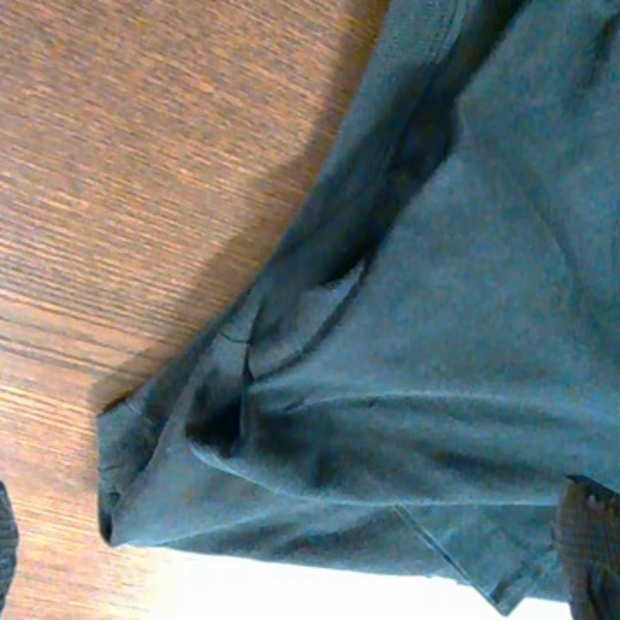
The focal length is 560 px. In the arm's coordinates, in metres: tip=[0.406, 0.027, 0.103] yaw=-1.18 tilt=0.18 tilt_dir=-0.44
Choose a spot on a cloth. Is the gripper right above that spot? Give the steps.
Cloth: at (534, 310)
Spot straight below the gripper: (246, 315)
Gap right in the image: about 0.099 m
Gap up in the image: about 0.000 m
Image right, in the arm's axes = (cos(yaw), sin(yaw)) = (cos(-1.18), sin(-1.18)) = (0.381, -0.925)
Image up, in the arm's axes = (-sin(yaw), cos(yaw)) = (0.925, 0.381)
Move = gap right * image right + gap up * image up = 0.099 * (0.381, -0.925) + 0.000 * (0.925, 0.381) = (0.038, -0.092) m
Target = tip + move = (0.406, 0.027) + (0.038, -0.092) = (0.444, -0.065) m
Distance to move = sqrt(0.038^2 + (-0.092)^2) = 0.100 m
Lined up (within 0.02 m)? 0.100 >= 0.02, so no
